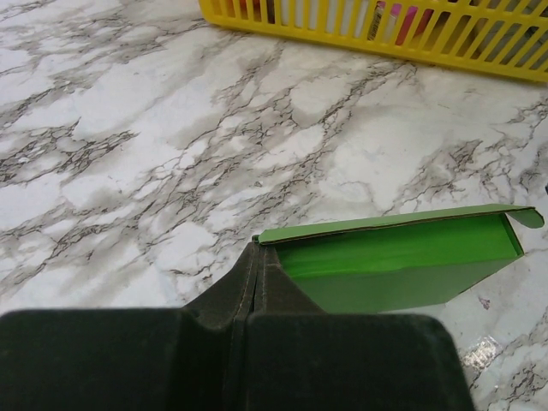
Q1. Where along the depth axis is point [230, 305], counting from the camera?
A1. From the viewpoint of this photo, point [230, 305] is 8.1 cm away.

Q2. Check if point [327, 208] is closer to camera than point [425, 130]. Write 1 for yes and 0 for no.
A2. 1

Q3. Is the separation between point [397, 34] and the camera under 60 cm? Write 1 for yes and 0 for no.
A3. 1

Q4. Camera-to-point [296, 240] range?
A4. In this image, the depth of point [296, 240] is roughly 15.3 cm.

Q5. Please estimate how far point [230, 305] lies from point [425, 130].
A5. Between point [230, 305] and point [425, 130], the distance is 28.6 cm.

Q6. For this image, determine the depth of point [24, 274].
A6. The camera sees point [24, 274] at a depth of 22.5 cm.

